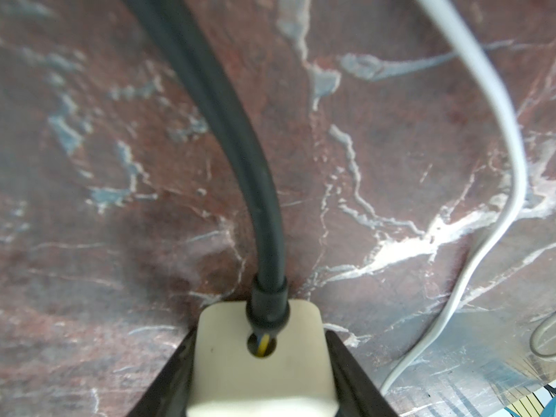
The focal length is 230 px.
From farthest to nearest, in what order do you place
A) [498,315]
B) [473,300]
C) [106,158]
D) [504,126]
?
[498,315] > [473,300] > [504,126] > [106,158]

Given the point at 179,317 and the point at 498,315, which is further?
the point at 498,315

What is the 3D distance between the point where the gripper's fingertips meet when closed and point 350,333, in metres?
0.059

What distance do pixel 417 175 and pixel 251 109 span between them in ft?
0.191

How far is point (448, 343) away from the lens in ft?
0.594

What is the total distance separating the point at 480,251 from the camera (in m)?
0.117

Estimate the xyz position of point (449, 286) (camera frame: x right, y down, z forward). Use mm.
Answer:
(89, 38, 130)

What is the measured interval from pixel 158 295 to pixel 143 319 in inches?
0.52

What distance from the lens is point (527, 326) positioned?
21.1cm

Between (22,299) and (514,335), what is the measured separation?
12.72 inches

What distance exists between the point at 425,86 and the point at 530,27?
2.7 centimetres

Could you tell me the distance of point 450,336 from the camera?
0.572 ft

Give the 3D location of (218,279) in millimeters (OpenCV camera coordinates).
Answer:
(-21, 23, 79)

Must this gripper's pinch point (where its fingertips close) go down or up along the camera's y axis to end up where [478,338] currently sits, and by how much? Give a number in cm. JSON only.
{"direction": "down", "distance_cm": 4.5}

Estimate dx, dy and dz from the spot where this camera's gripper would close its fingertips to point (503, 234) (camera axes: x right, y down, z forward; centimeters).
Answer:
(10.9, -3.9, 1.9)

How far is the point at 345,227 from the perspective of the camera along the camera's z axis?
8.3 cm

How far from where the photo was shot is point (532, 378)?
369mm

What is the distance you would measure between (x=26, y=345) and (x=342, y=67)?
4.82 inches

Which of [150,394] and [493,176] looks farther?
[493,176]

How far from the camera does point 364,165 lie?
0.071 m

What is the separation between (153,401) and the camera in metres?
0.060

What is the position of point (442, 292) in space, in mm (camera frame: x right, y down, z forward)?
(87, 42, 132)

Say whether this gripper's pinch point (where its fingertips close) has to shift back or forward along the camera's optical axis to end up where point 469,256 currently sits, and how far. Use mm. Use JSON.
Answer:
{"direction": "forward", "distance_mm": 23}

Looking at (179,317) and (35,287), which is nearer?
(35,287)

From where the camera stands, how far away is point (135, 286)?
71 mm

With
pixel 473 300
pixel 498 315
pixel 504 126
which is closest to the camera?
pixel 504 126

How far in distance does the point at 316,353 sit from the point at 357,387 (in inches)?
0.57
